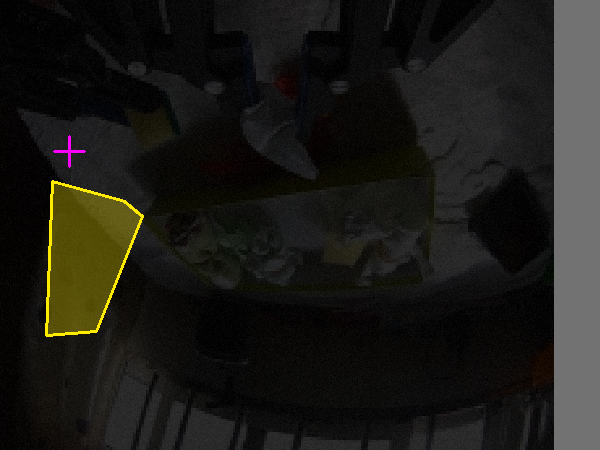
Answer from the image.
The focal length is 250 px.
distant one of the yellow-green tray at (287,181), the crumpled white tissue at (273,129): The yellow-green tray
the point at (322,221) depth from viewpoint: 24 centimetres
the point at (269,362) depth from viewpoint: 52 centimetres
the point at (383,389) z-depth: 40 centimetres
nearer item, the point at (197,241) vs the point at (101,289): The point at (197,241)
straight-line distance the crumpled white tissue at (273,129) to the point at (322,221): 15 centimetres
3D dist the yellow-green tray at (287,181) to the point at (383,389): 48 centimetres
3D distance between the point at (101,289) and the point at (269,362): 47 centimetres
